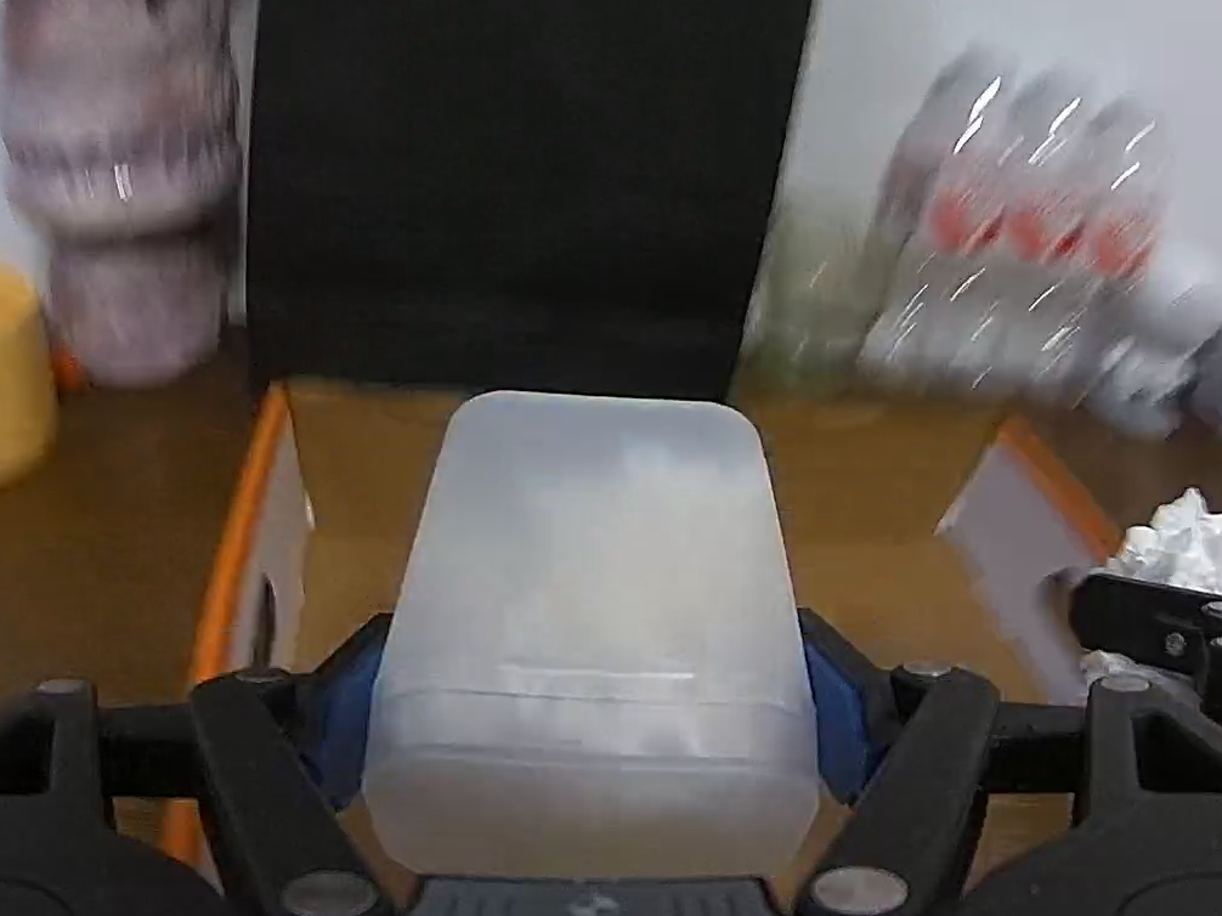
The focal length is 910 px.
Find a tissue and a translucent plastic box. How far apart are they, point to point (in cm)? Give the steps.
Tissue: pixel (1192, 549), depth ~ 18.6 cm
Translucent plastic box: pixel (590, 697), depth ~ 11.8 cm
Difference across the image ~ 14.6 cm
Depth difference = 18.6 - 11.8 = 6.8 cm
Total distance = sqrt(difference across the image**2 + depth difference**2) = sqrt(14.6**2 + 6.8**2) = 16.1 cm
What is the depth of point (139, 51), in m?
0.361
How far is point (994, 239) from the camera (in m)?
0.520
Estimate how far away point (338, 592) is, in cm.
35.5
